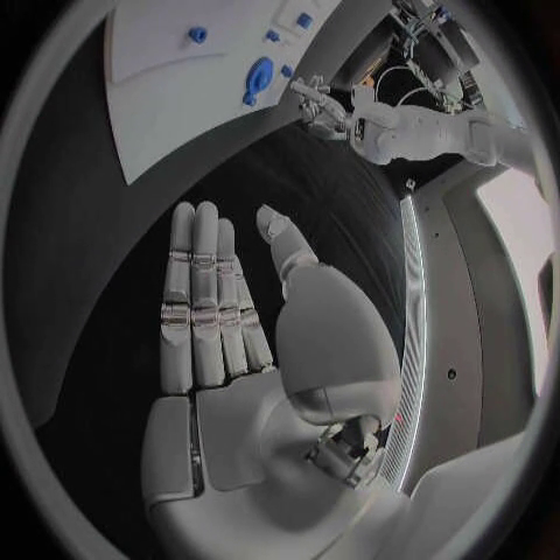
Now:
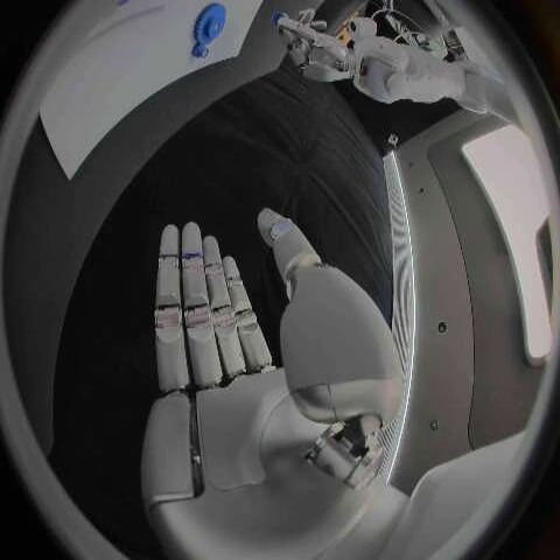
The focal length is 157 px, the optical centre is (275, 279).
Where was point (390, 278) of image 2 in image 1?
[402, 322]
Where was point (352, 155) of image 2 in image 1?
[371, 199]
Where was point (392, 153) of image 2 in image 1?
[409, 197]
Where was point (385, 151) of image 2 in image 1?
[403, 195]
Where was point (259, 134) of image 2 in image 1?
[286, 173]
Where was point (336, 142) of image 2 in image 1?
[356, 186]
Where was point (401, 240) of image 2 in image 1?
[415, 285]
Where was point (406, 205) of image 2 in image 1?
[421, 249]
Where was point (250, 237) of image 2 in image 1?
[272, 269]
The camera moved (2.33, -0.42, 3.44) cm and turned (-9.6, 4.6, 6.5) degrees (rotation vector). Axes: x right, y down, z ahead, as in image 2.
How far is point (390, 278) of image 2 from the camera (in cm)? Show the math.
In image 1: (402, 322)
Lens distortion: too large to triangulate
Estimated depth ≈ 114.5 cm
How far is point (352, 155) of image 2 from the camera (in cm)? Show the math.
In image 1: (371, 199)
Lens distortion: too large to triangulate
Estimated depth ≈ 127.7 cm
